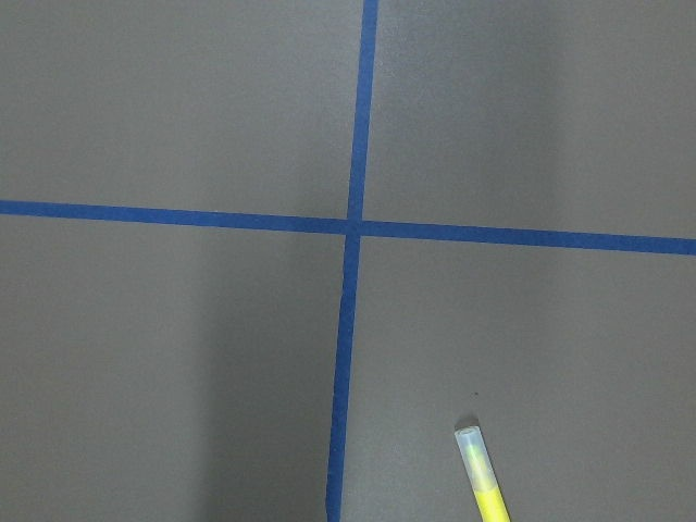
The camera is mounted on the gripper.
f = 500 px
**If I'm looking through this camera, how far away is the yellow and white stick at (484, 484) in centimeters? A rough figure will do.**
31 cm

